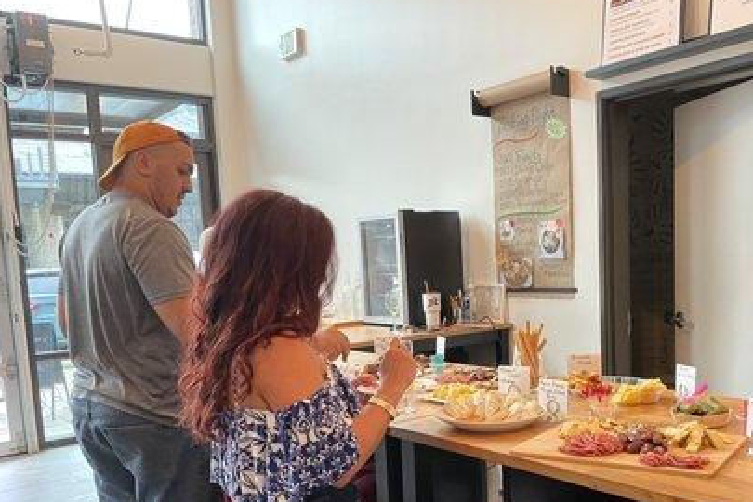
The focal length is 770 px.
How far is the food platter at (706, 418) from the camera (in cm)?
172.3
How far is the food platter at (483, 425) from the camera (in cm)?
174.8
